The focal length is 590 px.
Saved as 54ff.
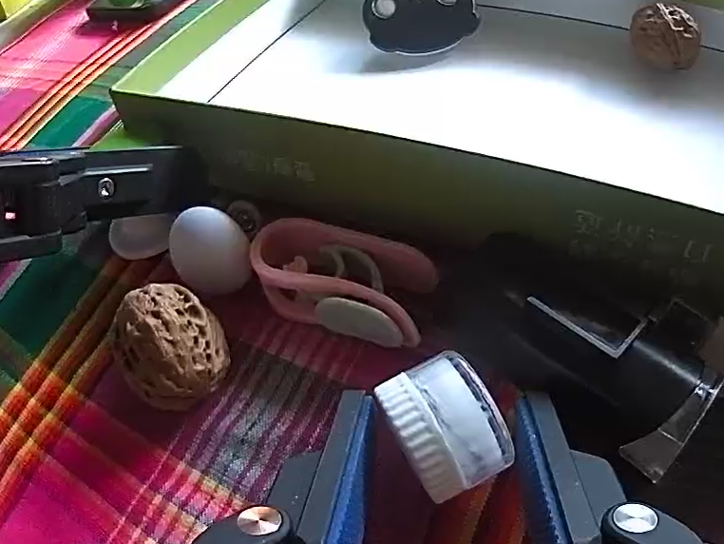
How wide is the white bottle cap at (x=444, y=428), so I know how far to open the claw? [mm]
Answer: 19 mm.
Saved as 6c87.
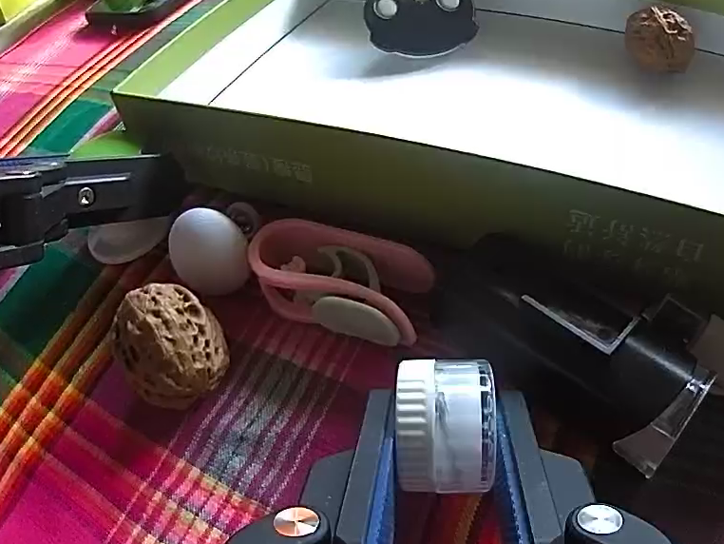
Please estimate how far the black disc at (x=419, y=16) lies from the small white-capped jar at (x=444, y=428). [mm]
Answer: 177 mm.
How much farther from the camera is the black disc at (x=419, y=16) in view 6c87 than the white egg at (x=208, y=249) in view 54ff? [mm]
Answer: 80 mm.
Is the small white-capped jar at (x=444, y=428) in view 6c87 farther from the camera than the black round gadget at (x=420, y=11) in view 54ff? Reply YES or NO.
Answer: NO.
